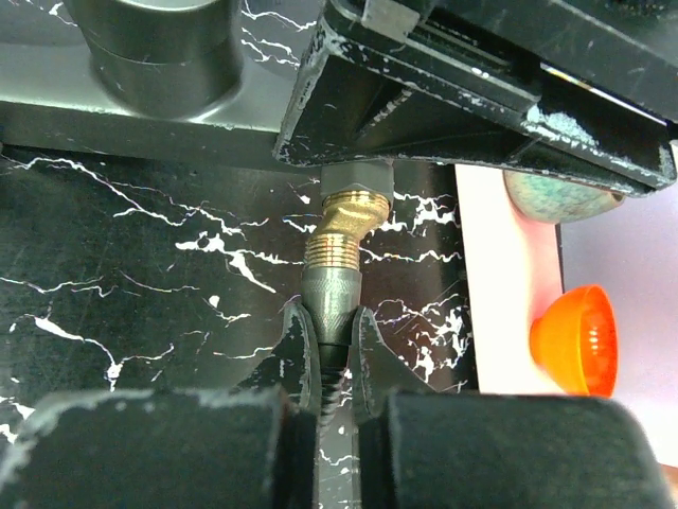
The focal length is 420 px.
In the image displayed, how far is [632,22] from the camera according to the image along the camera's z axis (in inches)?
3.06

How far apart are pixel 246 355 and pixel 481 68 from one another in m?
0.194

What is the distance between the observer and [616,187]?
112 mm

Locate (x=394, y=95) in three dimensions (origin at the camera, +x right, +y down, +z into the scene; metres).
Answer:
(0.013, -0.041, 0.103)

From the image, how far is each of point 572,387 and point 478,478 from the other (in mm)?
396

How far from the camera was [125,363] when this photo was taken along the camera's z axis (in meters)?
0.192

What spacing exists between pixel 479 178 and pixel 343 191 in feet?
0.857

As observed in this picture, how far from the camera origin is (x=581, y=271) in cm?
56.3

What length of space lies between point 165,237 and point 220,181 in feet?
0.147

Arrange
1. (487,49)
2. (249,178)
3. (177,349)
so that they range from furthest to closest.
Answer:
(249,178) → (177,349) → (487,49)

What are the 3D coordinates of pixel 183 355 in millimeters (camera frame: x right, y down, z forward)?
(-81, 49, 210)

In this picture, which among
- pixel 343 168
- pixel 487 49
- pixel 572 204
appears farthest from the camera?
pixel 572 204

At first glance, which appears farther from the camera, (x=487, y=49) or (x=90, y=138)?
(x=90, y=138)

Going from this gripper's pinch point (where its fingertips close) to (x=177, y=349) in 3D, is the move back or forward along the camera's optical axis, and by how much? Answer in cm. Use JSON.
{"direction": "forward", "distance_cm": 5.9}

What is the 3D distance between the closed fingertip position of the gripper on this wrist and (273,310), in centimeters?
10.8

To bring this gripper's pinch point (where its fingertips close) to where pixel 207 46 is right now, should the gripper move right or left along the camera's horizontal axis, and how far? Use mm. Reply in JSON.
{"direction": "left", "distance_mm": 38}

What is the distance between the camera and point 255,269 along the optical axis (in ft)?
0.797

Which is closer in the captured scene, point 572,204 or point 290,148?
point 290,148

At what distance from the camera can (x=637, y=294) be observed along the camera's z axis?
1.686ft

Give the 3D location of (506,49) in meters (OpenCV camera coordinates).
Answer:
(0.036, -0.046, 0.090)

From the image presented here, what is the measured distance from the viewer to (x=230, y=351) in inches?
8.97

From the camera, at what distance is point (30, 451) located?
3.1cm

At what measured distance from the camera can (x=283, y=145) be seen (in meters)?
0.145

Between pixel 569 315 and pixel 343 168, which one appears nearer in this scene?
pixel 343 168

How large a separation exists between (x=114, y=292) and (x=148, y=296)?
15 mm

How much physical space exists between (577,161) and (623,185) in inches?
0.55

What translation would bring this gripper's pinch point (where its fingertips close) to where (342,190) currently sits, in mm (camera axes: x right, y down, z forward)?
(2, -44, 1)
